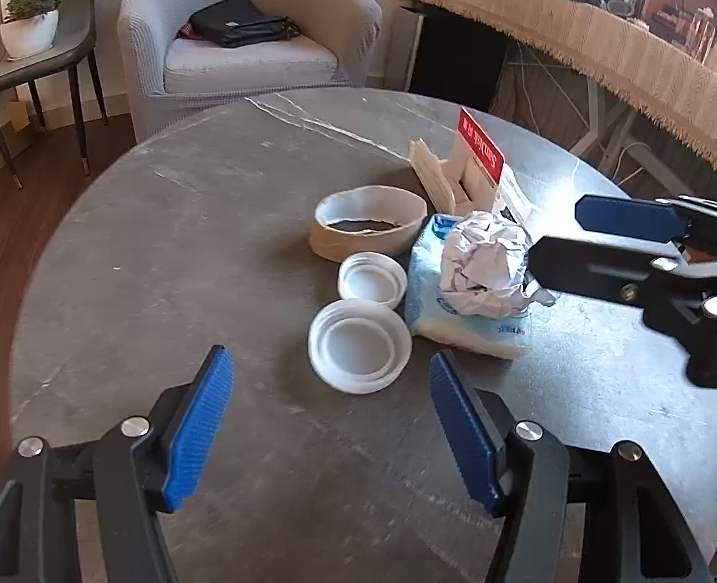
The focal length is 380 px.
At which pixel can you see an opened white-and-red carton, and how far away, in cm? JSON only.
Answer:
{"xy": [480, 163], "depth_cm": 21.1}

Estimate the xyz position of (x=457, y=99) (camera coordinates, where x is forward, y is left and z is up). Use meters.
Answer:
(1.469, -0.451, 0.830)

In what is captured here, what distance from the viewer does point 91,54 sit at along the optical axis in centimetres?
91.9

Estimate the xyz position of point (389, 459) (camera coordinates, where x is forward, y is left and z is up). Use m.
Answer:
(0.129, -0.012, -0.062)

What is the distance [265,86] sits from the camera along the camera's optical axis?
2.823ft

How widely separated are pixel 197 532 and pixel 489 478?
95mm

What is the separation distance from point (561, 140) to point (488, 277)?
1.48 metres

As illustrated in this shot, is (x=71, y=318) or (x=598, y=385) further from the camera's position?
(x=598, y=385)

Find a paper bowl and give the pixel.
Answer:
[369, 228]

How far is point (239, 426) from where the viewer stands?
0.13 metres

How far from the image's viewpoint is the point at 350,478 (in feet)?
0.40

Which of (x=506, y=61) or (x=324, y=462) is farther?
(x=506, y=61)

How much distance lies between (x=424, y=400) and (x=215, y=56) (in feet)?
3.31

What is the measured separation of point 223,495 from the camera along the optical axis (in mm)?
109

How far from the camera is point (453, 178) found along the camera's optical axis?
0.806ft

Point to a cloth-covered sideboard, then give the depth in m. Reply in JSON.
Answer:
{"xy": [609, 34], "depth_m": 0.577}

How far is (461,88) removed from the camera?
1424 mm

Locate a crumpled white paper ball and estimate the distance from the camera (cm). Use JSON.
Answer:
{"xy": [486, 262], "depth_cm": 13.7}

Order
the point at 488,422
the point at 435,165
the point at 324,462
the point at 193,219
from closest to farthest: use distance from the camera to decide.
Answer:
1. the point at 488,422
2. the point at 324,462
3. the point at 193,219
4. the point at 435,165

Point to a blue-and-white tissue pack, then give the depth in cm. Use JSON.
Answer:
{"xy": [461, 329], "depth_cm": 15.2}

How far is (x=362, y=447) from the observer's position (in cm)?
13.0

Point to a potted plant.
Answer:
[37, 28]

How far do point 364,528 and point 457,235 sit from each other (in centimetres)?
11.5
